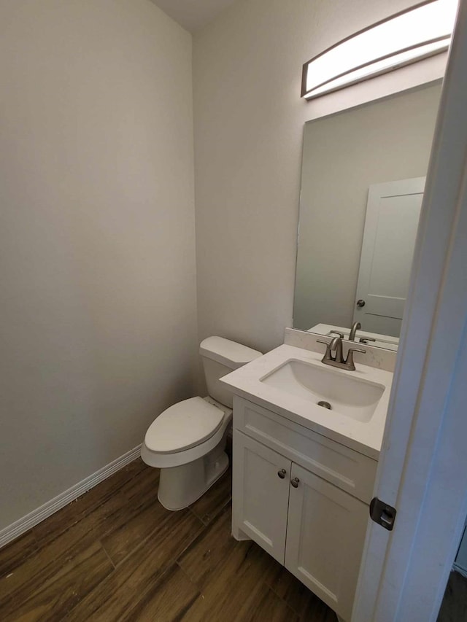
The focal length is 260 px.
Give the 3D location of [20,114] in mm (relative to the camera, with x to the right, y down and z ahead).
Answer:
(-854, -788, 1039)

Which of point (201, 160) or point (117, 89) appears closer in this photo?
point (117, 89)

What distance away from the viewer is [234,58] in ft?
4.53

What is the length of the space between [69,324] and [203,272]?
2.87 feet

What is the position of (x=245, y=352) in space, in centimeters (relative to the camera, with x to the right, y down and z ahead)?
(7, 25, 154)

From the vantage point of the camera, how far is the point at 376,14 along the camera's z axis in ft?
3.20

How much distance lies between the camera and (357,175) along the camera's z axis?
45.6 inches

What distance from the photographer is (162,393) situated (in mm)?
1812

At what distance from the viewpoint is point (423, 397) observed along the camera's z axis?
14.3 inches

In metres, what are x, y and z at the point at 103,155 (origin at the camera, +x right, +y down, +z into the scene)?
(-0.65, -0.78, 1.30)

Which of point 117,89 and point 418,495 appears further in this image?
point 117,89

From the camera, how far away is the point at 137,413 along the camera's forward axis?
1.69 metres

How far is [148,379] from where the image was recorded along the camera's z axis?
171cm

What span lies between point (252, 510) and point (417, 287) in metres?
1.18

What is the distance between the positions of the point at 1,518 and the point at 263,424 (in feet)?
4.40

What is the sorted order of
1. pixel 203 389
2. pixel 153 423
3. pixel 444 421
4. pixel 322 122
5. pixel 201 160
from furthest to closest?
pixel 203 389, pixel 201 160, pixel 153 423, pixel 322 122, pixel 444 421

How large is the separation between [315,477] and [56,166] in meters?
1.63

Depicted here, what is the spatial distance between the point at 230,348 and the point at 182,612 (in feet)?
3.67

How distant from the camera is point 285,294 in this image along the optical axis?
144cm

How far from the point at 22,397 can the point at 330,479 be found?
1349mm

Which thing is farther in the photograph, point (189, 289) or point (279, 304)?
point (189, 289)

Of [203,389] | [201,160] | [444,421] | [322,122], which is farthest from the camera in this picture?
[203,389]

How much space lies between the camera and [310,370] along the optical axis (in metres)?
1.23
